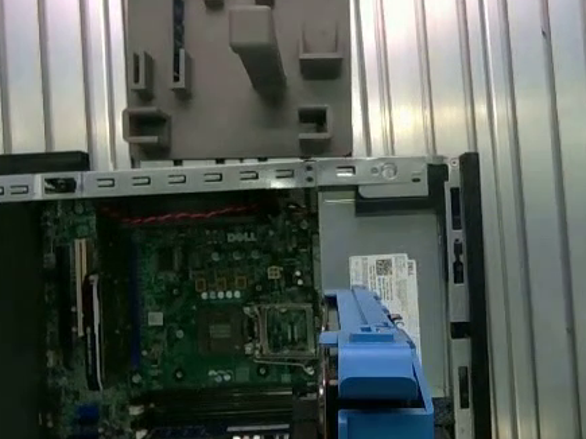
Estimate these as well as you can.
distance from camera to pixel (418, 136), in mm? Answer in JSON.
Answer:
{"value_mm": 500}
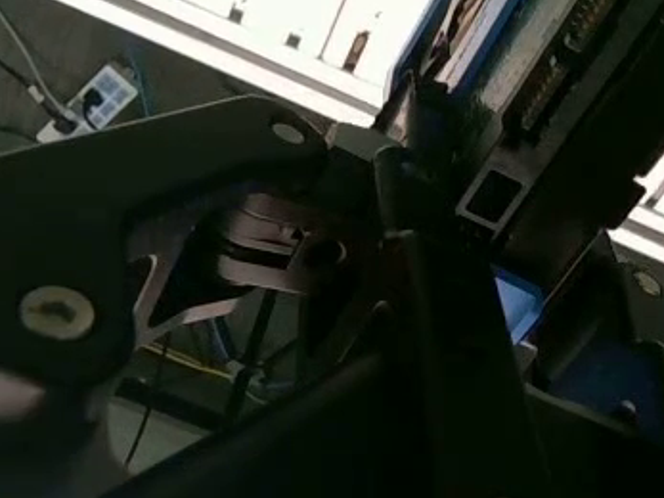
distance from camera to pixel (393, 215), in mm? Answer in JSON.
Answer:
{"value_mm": 103}
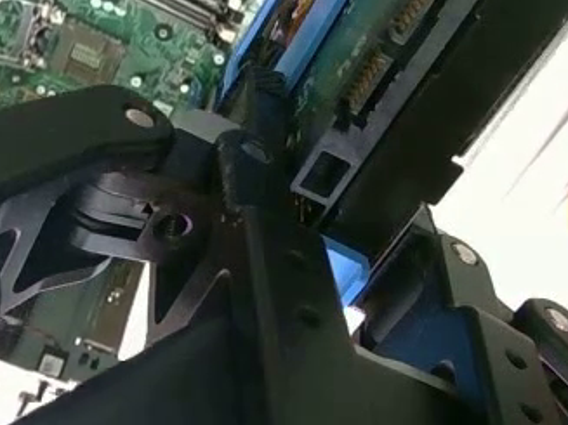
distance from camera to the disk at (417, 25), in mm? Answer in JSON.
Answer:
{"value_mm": 107}
